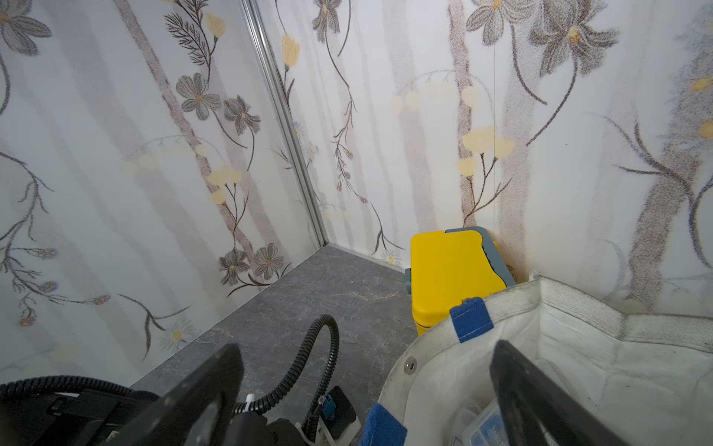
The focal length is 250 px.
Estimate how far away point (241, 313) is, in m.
0.708
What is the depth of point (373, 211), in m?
0.733
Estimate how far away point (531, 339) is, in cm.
28.1
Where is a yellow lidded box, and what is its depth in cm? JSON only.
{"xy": [451, 278], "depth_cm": 41.7}
